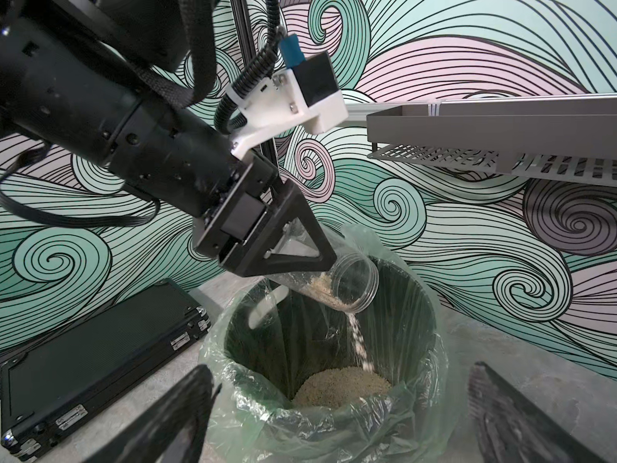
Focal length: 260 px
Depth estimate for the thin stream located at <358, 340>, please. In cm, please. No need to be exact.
39

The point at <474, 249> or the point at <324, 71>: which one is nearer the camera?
point at <324, 71>

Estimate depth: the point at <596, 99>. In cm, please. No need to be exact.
28

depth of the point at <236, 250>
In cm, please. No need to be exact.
17

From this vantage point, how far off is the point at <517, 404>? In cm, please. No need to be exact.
7

